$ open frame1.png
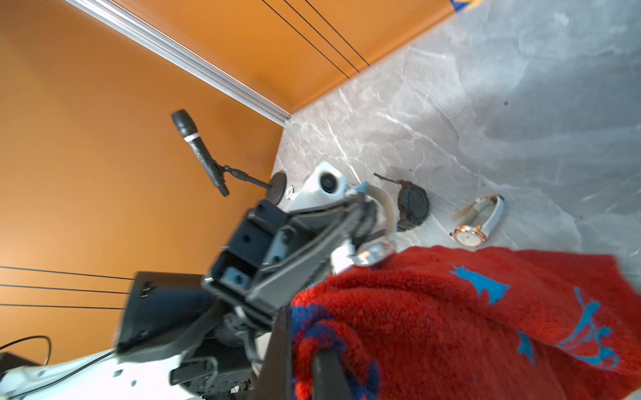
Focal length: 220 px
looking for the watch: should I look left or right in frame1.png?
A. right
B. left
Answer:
A. right
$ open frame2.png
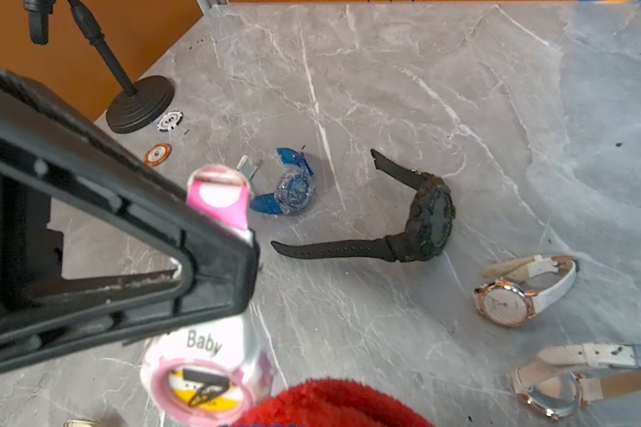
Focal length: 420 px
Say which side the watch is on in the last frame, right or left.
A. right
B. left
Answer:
A. right
